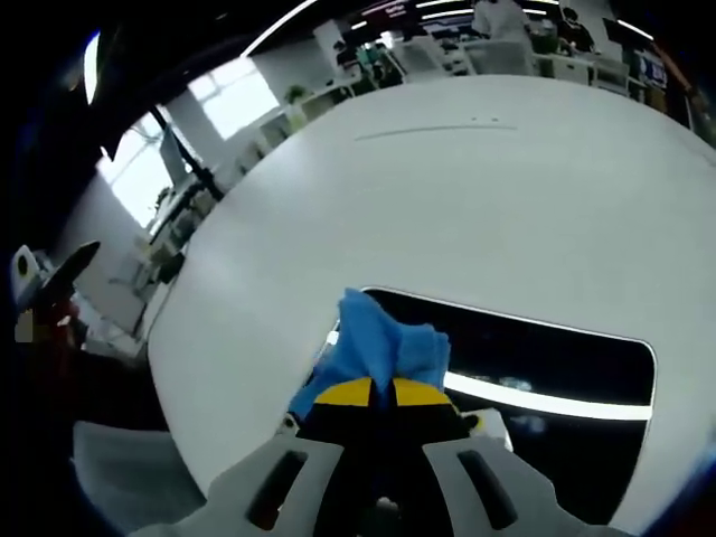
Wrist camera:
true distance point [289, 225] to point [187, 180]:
0.61 meters
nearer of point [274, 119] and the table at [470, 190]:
the table at [470, 190]
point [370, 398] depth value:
0.09 meters
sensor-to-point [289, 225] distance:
0.30 meters
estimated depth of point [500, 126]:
0.27 meters
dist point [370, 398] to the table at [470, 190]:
0.20 meters
